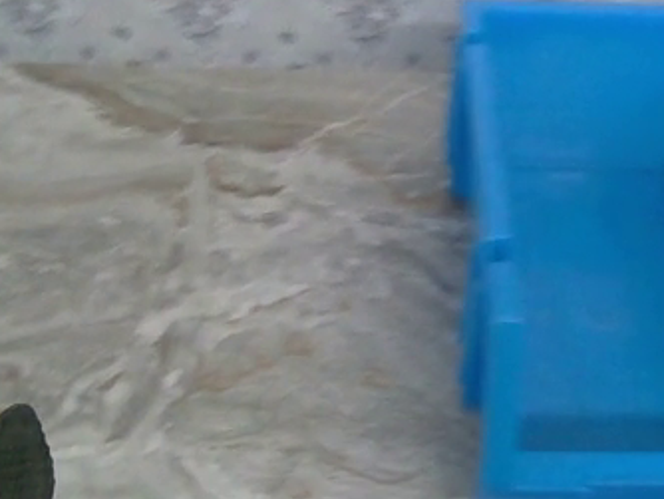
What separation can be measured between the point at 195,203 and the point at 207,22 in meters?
0.15

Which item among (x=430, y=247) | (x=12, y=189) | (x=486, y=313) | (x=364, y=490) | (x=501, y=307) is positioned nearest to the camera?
(x=501, y=307)

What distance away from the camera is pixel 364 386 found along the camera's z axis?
383mm

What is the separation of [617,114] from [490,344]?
22.1cm

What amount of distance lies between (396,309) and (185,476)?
0.13 m

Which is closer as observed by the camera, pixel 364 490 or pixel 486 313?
pixel 486 313

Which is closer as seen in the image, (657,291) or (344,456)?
(344,456)

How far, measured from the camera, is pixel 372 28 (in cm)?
53.3

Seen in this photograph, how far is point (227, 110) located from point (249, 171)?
0.197 feet

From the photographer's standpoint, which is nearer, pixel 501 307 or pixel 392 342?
pixel 501 307

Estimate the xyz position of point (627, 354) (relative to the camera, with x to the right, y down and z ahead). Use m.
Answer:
(0.147, 0.053, 0.383)

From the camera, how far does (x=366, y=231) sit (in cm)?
44.5

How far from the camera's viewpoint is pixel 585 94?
0.42 meters

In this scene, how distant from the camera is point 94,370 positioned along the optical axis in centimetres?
39.5

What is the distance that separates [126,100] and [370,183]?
0.18 m

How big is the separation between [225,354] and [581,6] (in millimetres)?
256

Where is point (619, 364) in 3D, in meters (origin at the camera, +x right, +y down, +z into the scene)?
(0.142, 0.057, 0.380)

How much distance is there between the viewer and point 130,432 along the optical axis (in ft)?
1.23

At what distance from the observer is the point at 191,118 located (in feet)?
1.68

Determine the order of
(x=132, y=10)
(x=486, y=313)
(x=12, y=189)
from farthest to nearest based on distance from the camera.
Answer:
(x=132, y=10) > (x=12, y=189) > (x=486, y=313)

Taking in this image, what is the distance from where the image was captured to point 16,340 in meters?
0.41

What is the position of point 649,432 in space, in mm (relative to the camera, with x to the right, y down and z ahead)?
(147, 85, 357)

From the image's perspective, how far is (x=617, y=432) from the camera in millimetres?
359
